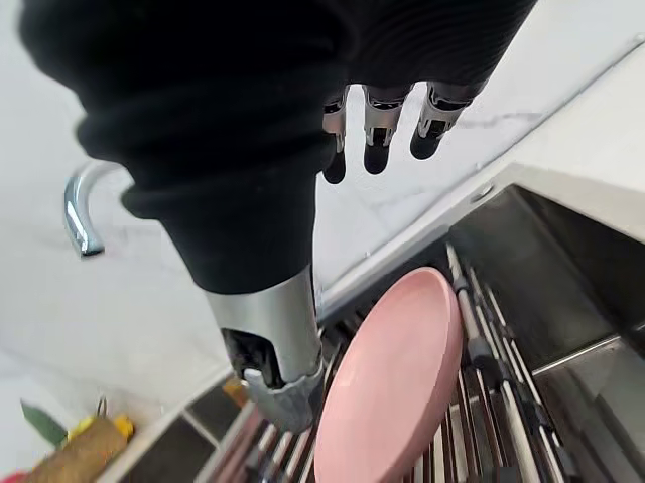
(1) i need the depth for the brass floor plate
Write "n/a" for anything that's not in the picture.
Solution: n/a
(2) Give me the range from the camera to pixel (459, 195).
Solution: around 18.5 inches
